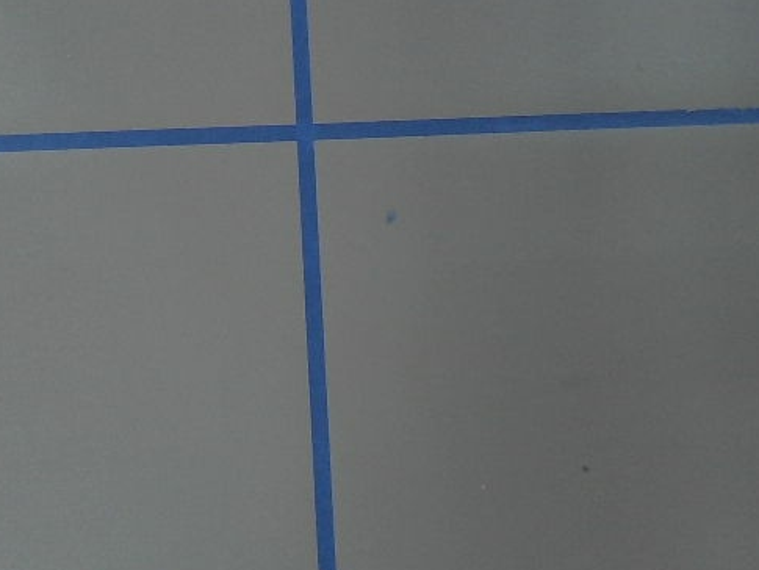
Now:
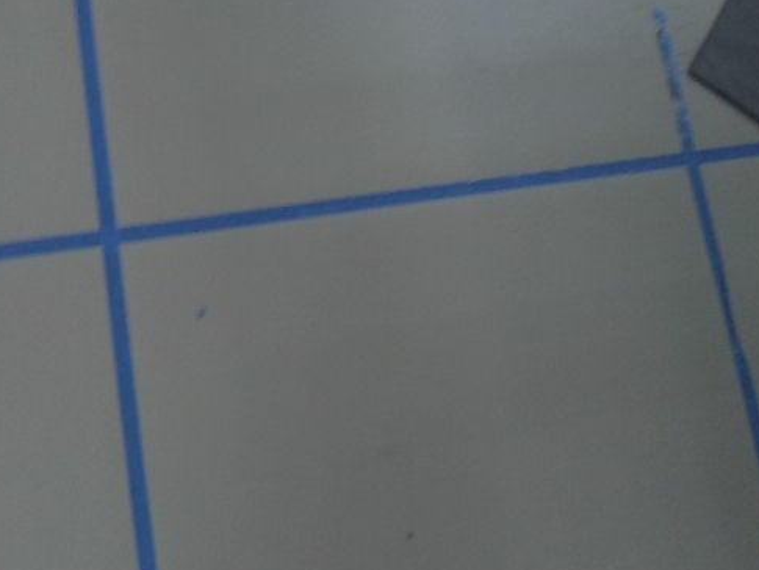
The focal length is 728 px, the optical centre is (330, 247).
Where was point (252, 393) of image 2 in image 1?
[433, 307]
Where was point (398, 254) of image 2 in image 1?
[600, 181]
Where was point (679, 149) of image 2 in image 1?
out of view
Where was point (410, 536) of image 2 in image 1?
[580, 472]
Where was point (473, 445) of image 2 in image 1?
[658, 390]
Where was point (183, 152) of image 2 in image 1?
[387, 51]
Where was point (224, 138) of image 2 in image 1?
[430, 40]
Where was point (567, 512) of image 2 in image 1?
[750, 474]
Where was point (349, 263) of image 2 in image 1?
[547, 185]
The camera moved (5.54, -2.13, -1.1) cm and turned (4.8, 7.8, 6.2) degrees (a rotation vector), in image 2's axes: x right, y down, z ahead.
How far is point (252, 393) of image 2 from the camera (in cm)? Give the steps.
Same point in image 1: (433, 307)
Lens distortion: small
With the camera's turn undone = (433, 307) rotated by (-4.8, -7.8, -6.2) degrees = (343, 362)
Shift in x = 343 − 252 = 91 px
Pixels from centre = 343 − 330 = 13 px
Depth = (focal length × move right − pixels from centre × move ahead) / shift = (728 × 5.54 − 13 × (-1.1)) / 91 = (4033.12 − (-14.3)) / 91 = 4047.42 / 91 = 44.5 cm
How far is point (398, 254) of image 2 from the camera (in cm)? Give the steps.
Same point in image 1: (600, 181)
Lens distortion: small
With the camera's turn undone = (600, 181) rotated by (-4.8, -7.8, -6.2) degrees = (486, 221)
Shift in x = 486 − 398 = 88 px
Pixels from centre = 486 − 330 = 156 px
Depth = (focal length × move right − pixels from centre × move ahead) / shift = (728 × 5.54 − 156 × (-1.1)) / 88 = (4033.12 − (-171.6)) / 88 = 4204.72 / 88 = 47.8 cm
